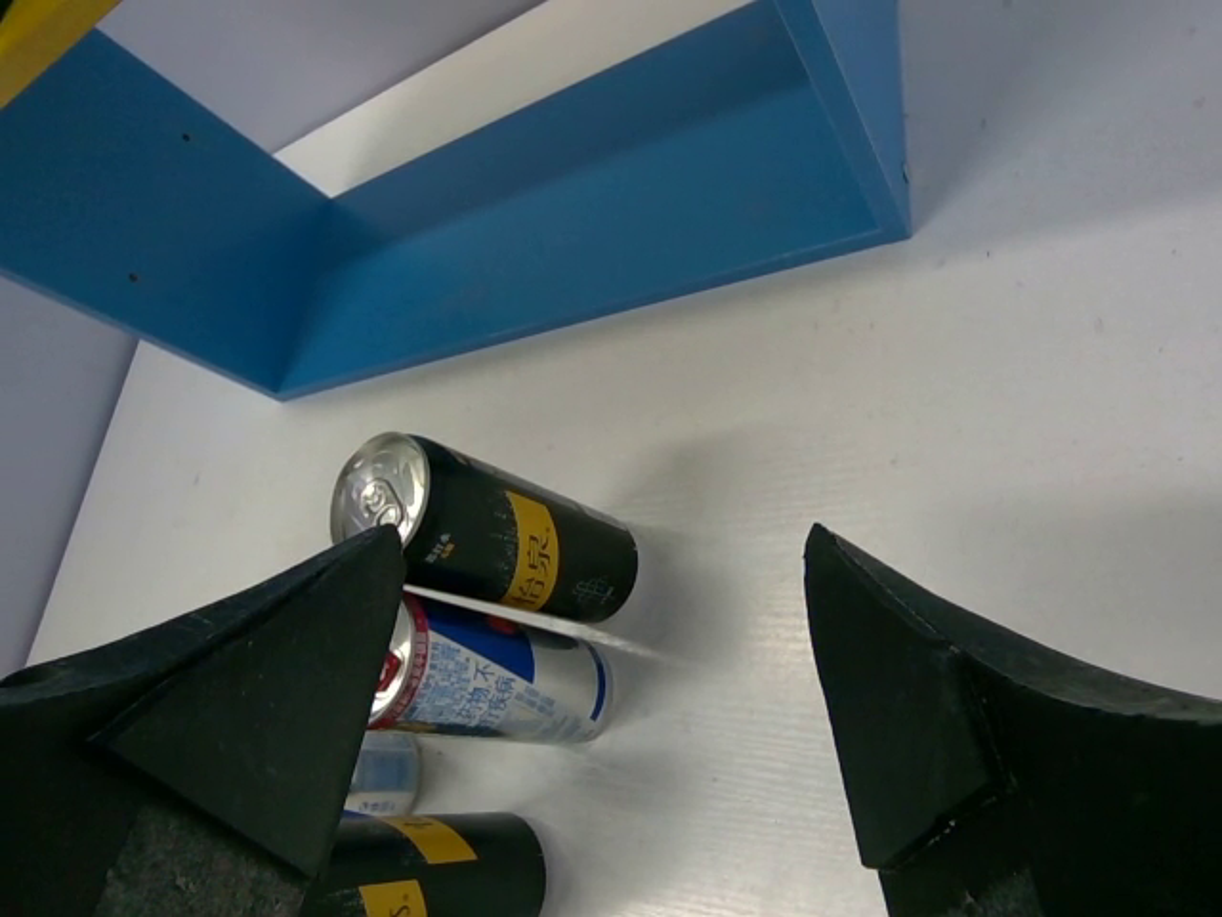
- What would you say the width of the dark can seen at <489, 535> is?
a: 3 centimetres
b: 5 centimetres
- b
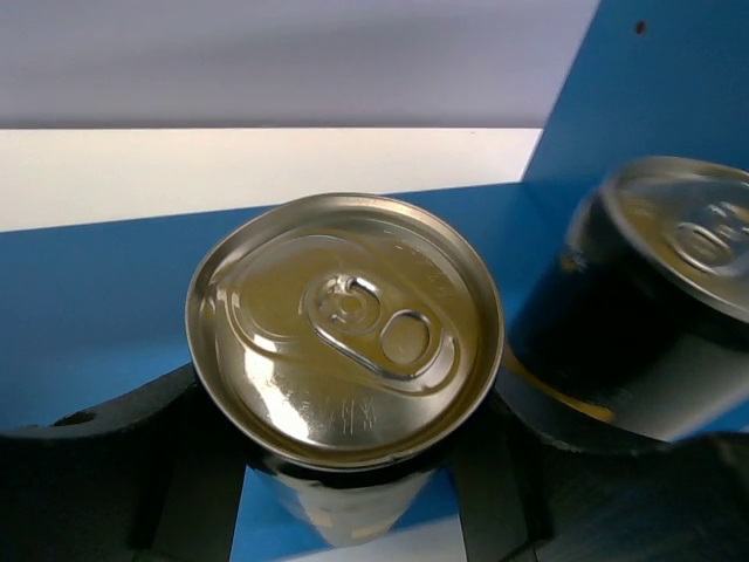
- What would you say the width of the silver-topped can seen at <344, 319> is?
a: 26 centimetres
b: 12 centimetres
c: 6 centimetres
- c
